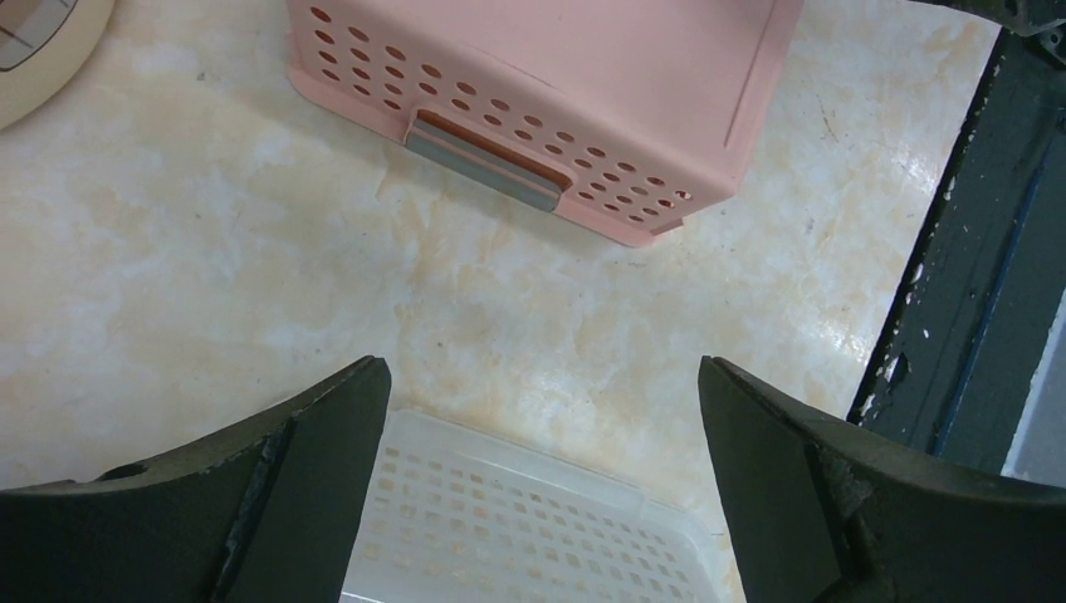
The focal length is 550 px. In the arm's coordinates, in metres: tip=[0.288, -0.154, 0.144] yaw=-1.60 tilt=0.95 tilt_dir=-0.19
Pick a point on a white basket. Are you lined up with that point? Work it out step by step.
White basket: at (494, 524)
Going straight down, the gripper lands at: (486, 354)
Offset right in the picture ~ -0.001 m
Offset up in the picture ~ -0.070 m
Picture right, in the arm's axes = (cos(yaw), sin(yaw)) = (cos(-1.60), sin(-1.60)) = (-0.029, -1.000)
Picture up, in the arm's axes = (-sin(yaw), cos(yaw)) = (1.000, -0.029)
Move = offset right * picture right + offset up * picture up = -0.001 * (-0.029, -1.000) + (-0.070) * (1.000, -0.029) = (-0.070, 0.003) m
New position = tip + move = (0.288, -0.154) + (-0.070, 0.003) = (0.218, -0.151) m
Distance to move = sqrt((-0.070)**2 + 0.003**2) = 0.070 m
Lined up (within 0.02 m)? 0.070 >= 0.02, so no
